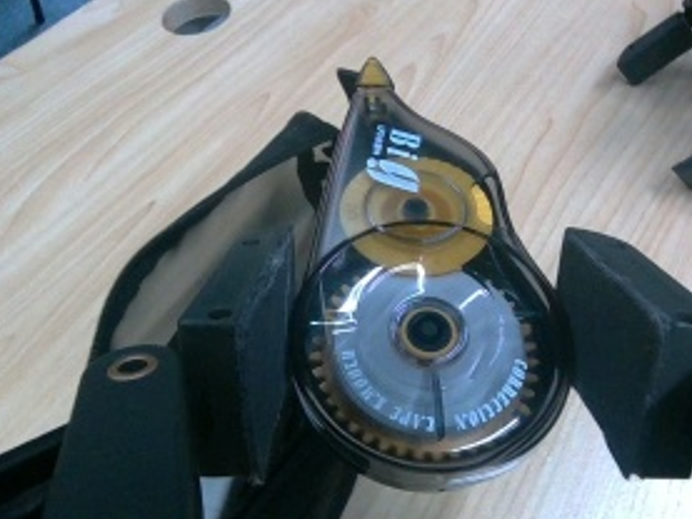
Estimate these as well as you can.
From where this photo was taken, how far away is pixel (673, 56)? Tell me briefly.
Pixel (673, 56) appears at a camera distance of 0.292 m.
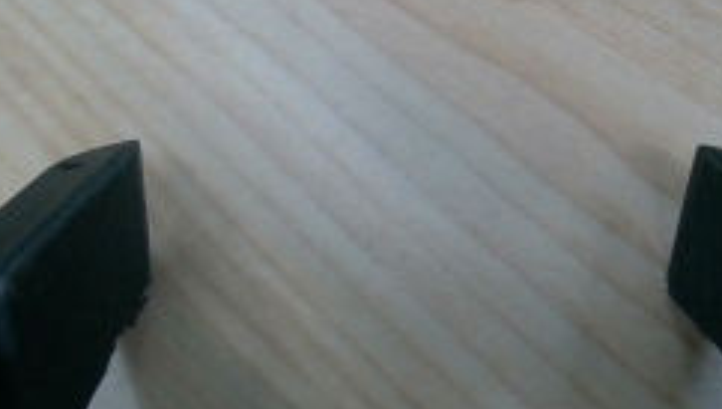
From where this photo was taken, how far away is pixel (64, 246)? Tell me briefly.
Pixel (64, 246) appears at a camera distance of 0.069 m.
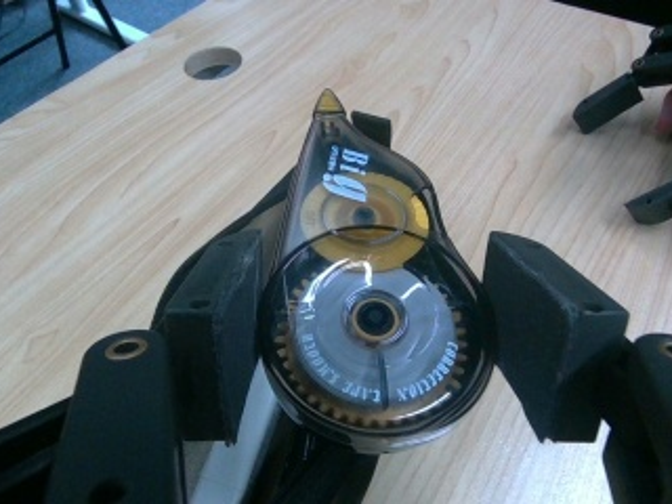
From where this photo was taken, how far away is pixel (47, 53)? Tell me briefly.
Pixel (47, 53) appears at a camera distance of 1.453 m.
